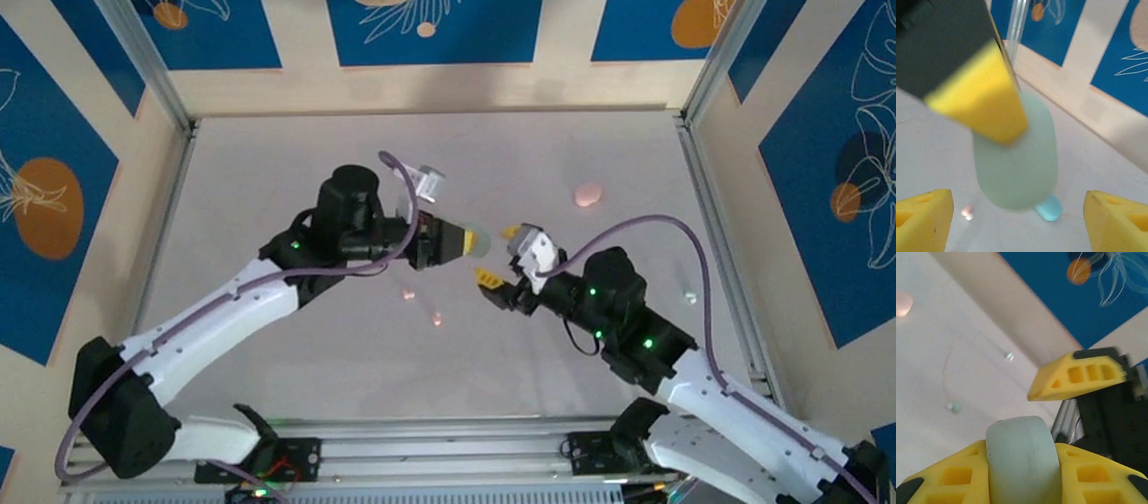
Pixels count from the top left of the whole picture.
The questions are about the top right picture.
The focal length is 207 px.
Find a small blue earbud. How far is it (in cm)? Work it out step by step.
Pixel: (1049, 209)
Edges: (1041, 216), (1060, 203)
Span in the image = sqrt((1060 - 1041)**2 + (216 - 203)**2) = 23 px
Physical span ~ 4.3 cm
Distance = focal length * physical span / span in the image = 207 * 4.3 / 23 = 38.7 cm
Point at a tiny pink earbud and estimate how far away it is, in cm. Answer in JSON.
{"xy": [967, 212], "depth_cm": 35.5}
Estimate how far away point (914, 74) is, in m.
0.074
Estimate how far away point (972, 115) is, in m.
0.078
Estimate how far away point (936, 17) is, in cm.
7.6
